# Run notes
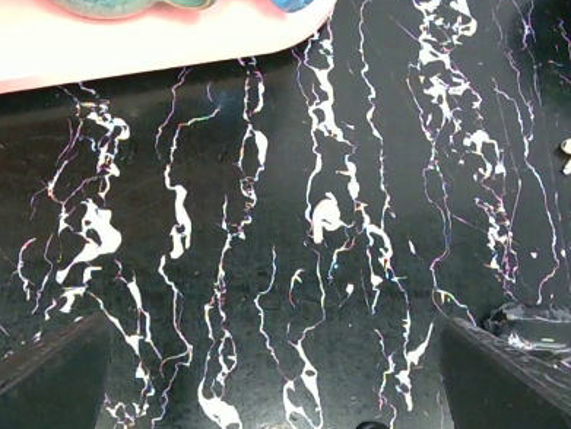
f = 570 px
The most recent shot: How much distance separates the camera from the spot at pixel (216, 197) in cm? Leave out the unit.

40.0

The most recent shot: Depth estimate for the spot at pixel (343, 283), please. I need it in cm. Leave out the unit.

39.9

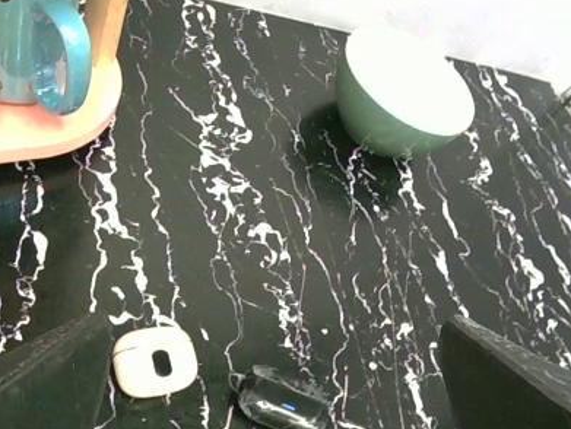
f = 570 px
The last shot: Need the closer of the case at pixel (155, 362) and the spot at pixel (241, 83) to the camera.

case at pixel (155, 362)

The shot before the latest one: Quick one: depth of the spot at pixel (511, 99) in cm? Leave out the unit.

48.9

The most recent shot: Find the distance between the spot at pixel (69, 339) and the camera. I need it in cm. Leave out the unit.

11.8

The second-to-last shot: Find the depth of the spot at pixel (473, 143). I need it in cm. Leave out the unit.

46.5

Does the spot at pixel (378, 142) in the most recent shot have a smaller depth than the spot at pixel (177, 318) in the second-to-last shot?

No

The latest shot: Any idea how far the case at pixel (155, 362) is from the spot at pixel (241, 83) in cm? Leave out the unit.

33.4

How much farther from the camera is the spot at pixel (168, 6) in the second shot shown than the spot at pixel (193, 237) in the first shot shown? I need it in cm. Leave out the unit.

23.9

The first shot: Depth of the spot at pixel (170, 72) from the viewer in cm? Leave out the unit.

42.6

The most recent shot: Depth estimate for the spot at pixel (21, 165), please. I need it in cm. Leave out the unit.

43.5

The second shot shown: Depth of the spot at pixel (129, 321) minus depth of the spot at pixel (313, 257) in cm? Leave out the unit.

-10.5

